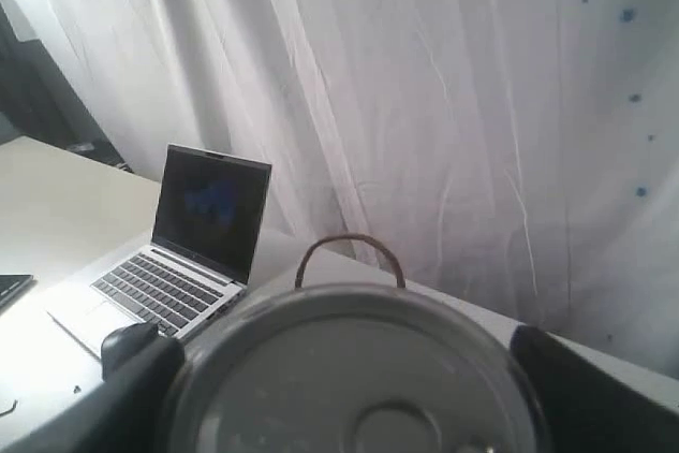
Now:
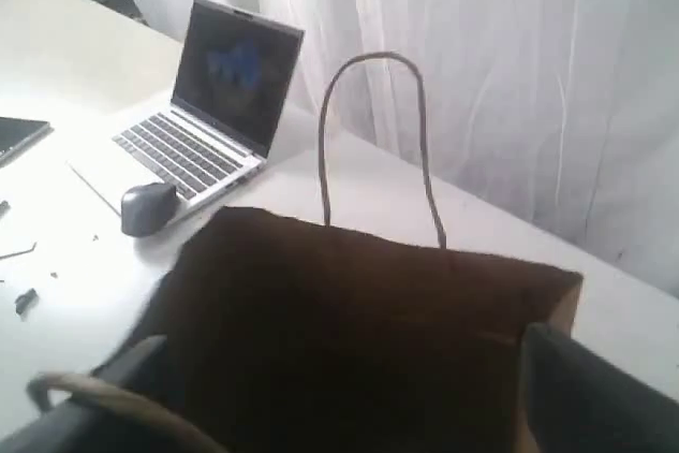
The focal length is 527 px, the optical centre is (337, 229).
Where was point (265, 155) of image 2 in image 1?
[245, 281]
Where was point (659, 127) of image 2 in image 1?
[613, 213]
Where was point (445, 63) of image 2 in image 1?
[406, 176]
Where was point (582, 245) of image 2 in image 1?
[570, 334]
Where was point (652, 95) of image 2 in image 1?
[599, 184]
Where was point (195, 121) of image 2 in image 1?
[175, 257]
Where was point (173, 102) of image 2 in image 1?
[153, 241]
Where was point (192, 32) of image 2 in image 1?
[168, 176]
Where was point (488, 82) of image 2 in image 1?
[448, 188]
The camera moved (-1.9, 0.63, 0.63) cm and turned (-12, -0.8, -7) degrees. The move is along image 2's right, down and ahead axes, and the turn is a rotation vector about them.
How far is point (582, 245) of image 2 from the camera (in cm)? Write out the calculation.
In image 1: (570, 334)
Lens distortion: small
With the camera's turn undone = (570, 334) rotated by (12, 0.8, 7) degrees = (565, 250)
Disparity in x = 565 - 582 = -17 px
Pixels from centre = 565 - 337 = 228 px
Depth = (focal length * move right - pixels from centre * move ahead) / disparity = (527 * (-1.9) - 228 * 0.63) / (-17) = (-1001.3 - 143.64) / (-17) = -1144.94 / (-17) = 67.3 cm
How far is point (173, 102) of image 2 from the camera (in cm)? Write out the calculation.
In image 1: (153, 241)
Lens distortion: small
With the camera's turn undone = (153, 241) rotated by (12, 0.8, 7) degrees = (164, 107)
Disparity in x = 164 - 173 = -9 px, too small to triangulate
Depth by eye ≈ 99.0 cm
